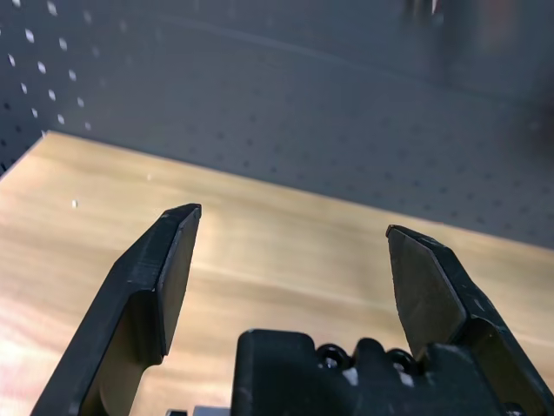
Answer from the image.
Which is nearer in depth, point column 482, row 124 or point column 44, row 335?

Point column 44, row 335.

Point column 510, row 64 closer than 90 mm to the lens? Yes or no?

No.

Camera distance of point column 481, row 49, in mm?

203 mm.

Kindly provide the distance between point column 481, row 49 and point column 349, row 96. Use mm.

81 mm.

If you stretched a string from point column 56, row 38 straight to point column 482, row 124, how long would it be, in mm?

297 mm.

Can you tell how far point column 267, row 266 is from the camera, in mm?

246 mm.

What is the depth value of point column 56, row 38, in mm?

228 mm.

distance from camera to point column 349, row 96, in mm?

234 mm.

